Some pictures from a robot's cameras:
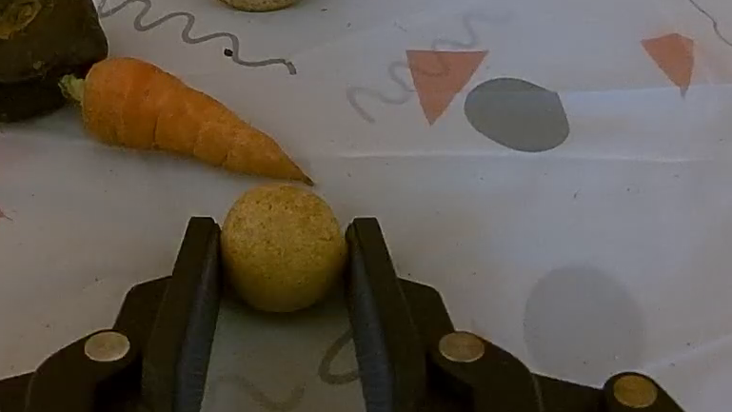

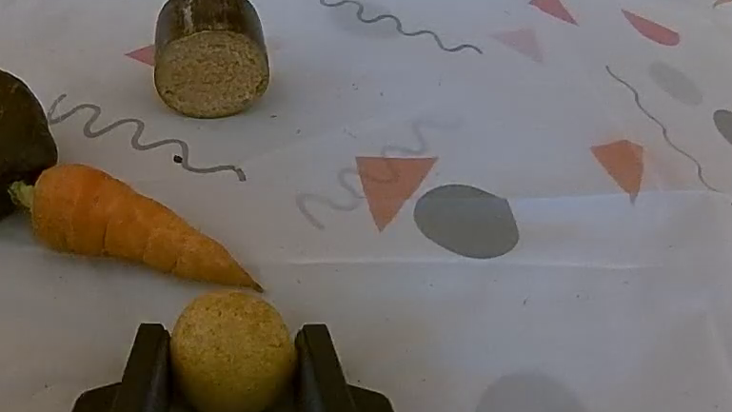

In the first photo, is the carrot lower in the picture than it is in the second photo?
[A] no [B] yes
A
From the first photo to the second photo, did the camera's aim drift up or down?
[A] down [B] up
B
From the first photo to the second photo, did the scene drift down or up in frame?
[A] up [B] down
B
